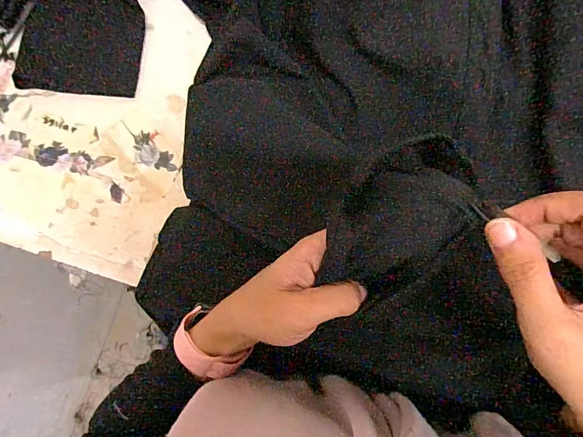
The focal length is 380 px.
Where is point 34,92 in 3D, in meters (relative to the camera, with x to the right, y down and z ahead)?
(-0.301, -0.146, 0.436)

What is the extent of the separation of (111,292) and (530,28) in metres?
0.51

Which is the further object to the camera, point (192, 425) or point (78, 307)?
point (78, 307)

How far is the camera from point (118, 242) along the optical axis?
0.41 m

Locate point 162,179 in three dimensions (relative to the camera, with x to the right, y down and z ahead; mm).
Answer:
(-142, -43, 413)

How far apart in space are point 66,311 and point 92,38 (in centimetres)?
31.5

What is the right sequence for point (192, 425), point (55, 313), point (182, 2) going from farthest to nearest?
1. point (182, 2)
2. point (55, 313)
3. point (192, 425)

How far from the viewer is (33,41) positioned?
0.44m

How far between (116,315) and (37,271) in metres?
0.10

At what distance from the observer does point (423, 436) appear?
232 mm

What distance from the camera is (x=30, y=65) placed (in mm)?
435

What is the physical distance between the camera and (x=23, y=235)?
41.0cm

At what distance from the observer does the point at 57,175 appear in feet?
1.38

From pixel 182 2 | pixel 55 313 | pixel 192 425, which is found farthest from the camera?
pixel 182 2

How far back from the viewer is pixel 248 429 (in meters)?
0.22

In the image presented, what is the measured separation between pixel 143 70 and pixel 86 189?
0.15 meters

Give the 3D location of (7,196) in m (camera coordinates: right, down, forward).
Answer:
(-0.321, -0.025, 0.416)

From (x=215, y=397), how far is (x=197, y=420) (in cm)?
2.7

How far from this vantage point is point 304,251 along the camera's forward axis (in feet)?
0.74

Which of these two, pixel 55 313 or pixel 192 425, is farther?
pixel 55 313

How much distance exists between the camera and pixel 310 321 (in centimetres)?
22.7

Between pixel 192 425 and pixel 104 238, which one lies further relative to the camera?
pixel 104 238

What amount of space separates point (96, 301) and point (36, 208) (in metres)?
0.12
